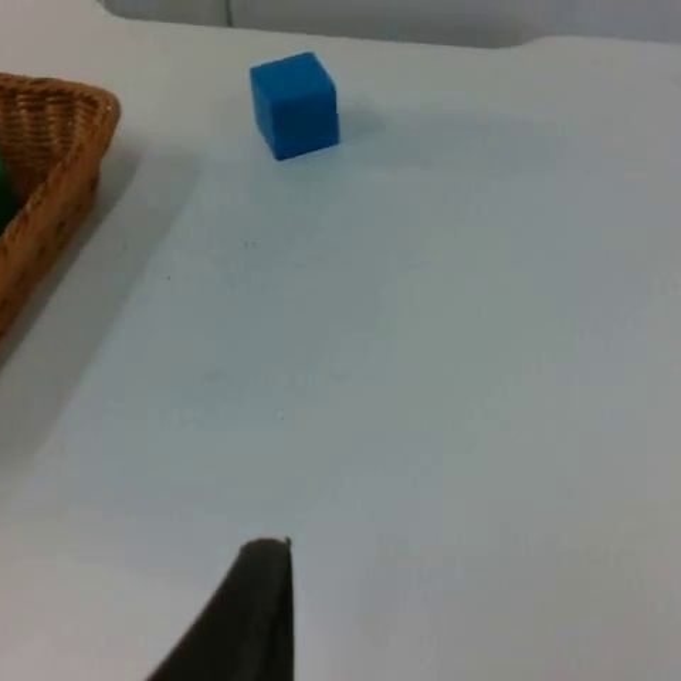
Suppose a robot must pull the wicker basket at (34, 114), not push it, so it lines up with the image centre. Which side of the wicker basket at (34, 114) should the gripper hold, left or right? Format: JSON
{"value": "right"}

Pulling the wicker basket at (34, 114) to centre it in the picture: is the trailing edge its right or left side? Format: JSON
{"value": "left"}

